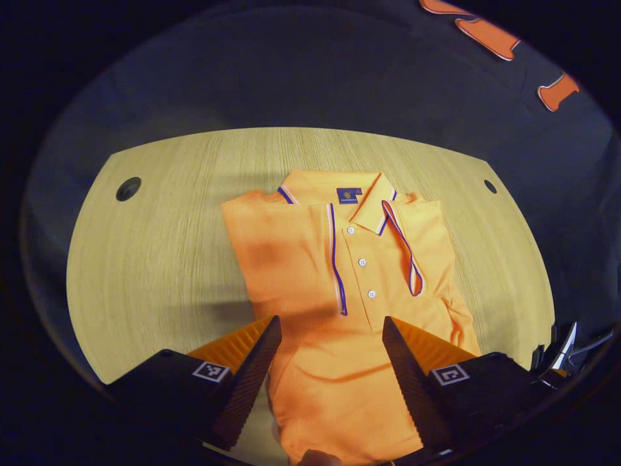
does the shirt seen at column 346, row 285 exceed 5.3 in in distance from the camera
Yes
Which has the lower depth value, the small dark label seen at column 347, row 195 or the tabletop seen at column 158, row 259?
tabletop
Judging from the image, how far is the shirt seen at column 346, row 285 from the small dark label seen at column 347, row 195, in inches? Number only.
6.0
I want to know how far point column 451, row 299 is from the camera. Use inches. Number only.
8.9
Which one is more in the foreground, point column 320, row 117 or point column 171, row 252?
point column 171, row 252
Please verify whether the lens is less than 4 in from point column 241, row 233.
No
